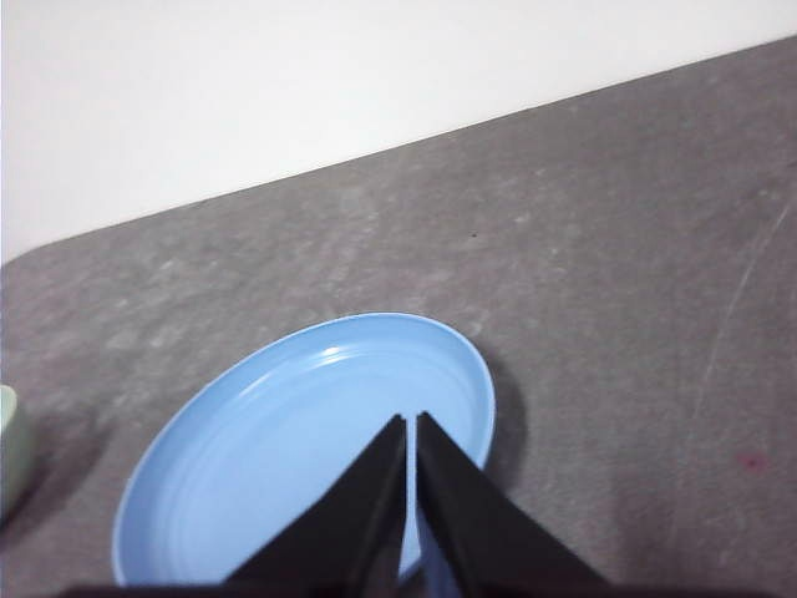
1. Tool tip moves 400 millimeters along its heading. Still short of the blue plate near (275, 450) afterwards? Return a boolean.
False
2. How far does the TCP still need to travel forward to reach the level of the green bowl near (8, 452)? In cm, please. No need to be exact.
18
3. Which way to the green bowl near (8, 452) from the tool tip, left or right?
left
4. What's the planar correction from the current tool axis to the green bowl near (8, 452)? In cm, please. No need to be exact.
24 left / 14 down
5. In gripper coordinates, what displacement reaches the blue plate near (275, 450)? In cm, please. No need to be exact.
8 left / 12 down / 16 forward
